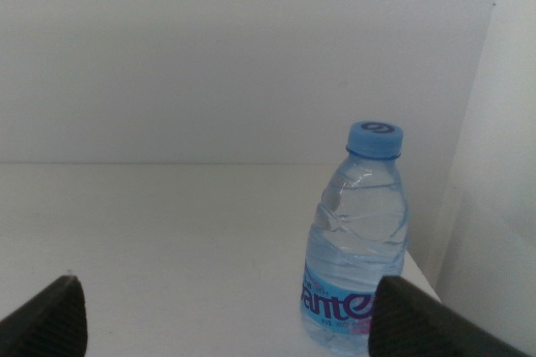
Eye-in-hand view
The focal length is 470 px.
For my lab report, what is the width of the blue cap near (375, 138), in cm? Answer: Just about 3.0cm.
